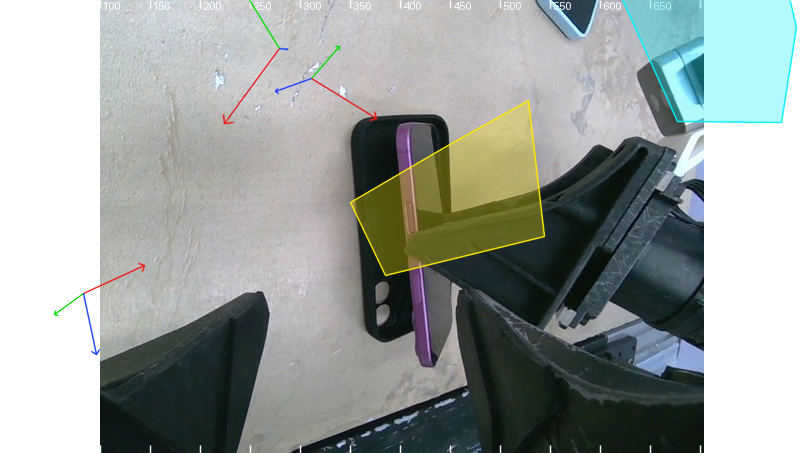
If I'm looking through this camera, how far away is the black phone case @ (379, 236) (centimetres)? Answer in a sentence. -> Its depth is about 26.7 cm.
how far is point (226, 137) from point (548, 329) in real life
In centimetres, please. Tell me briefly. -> Straight line: 37.0 cm.
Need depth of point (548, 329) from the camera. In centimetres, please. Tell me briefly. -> Approximately 43.4 cm.
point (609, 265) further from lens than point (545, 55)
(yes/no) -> no
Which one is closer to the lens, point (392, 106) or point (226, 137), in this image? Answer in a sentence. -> It's point (226, 137).
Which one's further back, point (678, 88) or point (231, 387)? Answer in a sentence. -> Point (678, 88) is farther.
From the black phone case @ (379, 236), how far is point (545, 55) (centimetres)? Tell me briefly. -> About 22.5 cm.
